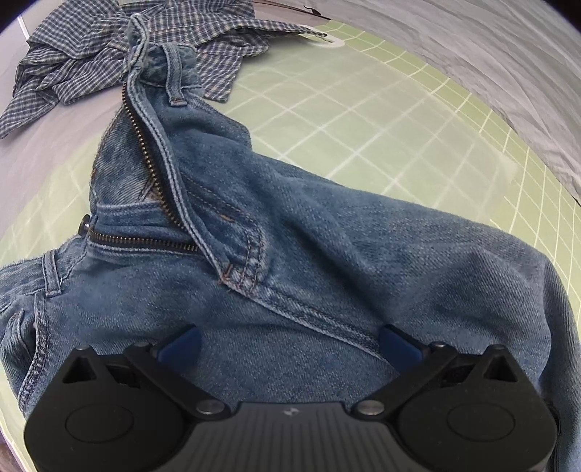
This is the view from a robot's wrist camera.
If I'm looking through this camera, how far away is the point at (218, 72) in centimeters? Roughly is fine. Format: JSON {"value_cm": 23}
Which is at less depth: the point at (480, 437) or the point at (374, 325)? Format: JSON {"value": "point at (480, 437)"}
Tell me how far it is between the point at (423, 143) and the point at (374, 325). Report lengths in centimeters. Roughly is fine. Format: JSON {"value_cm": 19}
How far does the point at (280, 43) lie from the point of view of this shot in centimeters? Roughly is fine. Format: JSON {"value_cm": 27}
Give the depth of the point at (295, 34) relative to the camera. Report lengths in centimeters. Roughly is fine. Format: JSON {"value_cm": 27}
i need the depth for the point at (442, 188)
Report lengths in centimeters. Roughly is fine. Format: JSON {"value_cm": 20}
